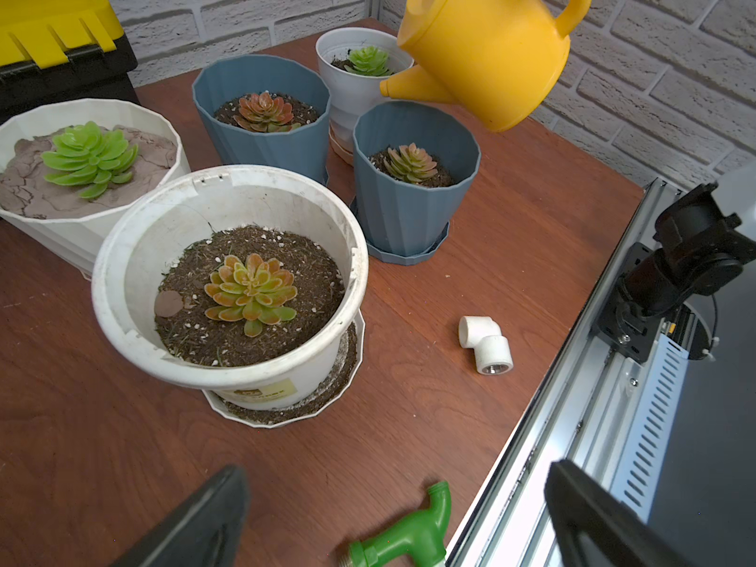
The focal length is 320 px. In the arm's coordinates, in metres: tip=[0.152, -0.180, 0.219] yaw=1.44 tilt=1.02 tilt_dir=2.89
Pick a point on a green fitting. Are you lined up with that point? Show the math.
Green fitting: at (409, 535)
Going straight down, the gripper lands at: (351, 490)
Offset right in the picture ≈ 0.046 m
Offset up in the picture ≈ -0.030 m
Picture right, in the arm's axes = (cos(yaw), sin(yaw)) = (cos(1.44), sin(1.44)) = (0.130, 0.991)
Picture up, in the arm's axes = (-sin(yaw), cos(yaw)) = (-0.991, 0.130)
Move = offset right * picture right + offset up * picture up = 0.046 * (0.130, 0.991) + (-0.030) * (-0.991, 0.130) = (0.036, 0.042) m
New position = tip + move = (0.152, -0.180) + (0.036, 0.042) = (0.188, -0.138) m
Distance to move = sqrt(0.036^2 + 0.042^2) = 0.055 m
Lined up (within 0.02 m)? 0.055 >= 0.02, so no
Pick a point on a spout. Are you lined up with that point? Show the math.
Spout: at (409, 85)
Going straight down, the gripper lands at: (351, 490)
Offset right in the picture ≈ 0.022 m
Offset up in the picture ≈ 0.314 m
Picture right, in the arm's axes = (cos(yaw), sin(yaw)) = (cos(1.44), sin(1.44)) = (0.130, 0.991)
Picture up, in the arm's axes = (-sin(yaw), cos(yaw)) = (-0.991, 0.130)
Move = offset right * picture right + offset up * picture up = 0.022 * (0.130, 0.991) + 0.314 * (-0.991, 0.130) = (-0.308, 0.063) m
New position = tip + move = (0.152, -0.180) + (-0.308, 0.063) = (-0.156, -0.117) m
Distance to move = sqrt((-0.308)^2 + 0.063^2) = 0.314 m
Lined up (within 0.02 m)? 0.314 >= 0.02, so no
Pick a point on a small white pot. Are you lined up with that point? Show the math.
Small white pot: at (360, 83)
Going straight down, the gripper lands at: (351, 490)
Offset right in the picture ≈ -0.026 m, after correcting for the viewing angle (in raw pixels, the point is right of the landing spot)
Offset up in the picture ≈ 0.411 m
Picture right, in the arm's axes = (cos(yaw), sin(yaw)) = (cos(1.44), sin(1.44)) = (0.130, 0.991)
Picture up, in the arm's axes = (-sin(yaw), cos(yaw)) = (-0.991, 0.130)
Move = offset right * picture right + offset up * picture up = -0.026 * (0.130, 0.991) + 0.411 * (-0.991, 0.130) = (-0.411, 0.028) m
New position = tip + move = (0.152, -0.180) + (-0.411, 0.028) = (-0.259, -0.152) m
Distance to move = sqrt((-0.411)^2 + 0.028^2) = 0.412 m
Lined up (within 0.02 m)? 0.412 >= 0.02, so no
